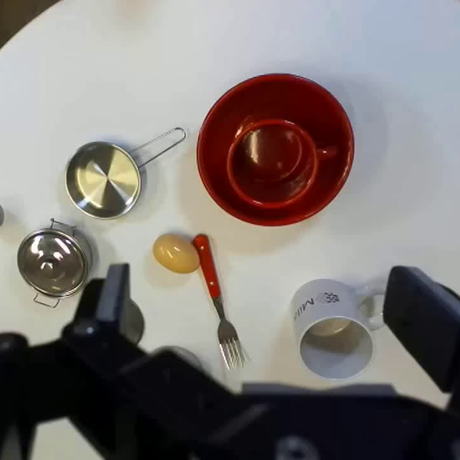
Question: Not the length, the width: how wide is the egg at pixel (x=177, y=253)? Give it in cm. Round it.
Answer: approximately 4 centimetres

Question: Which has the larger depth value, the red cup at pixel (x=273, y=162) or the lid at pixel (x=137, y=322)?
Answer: the lid

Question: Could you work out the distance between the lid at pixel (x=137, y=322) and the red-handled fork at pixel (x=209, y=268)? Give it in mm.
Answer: approximately 135 millimetres

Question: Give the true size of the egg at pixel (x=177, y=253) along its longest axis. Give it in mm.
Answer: approximately 62 millimetres

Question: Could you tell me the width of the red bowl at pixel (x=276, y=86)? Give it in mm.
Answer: approximately 162 millimetres

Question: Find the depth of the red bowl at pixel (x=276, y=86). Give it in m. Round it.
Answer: approximately 0.50 metres

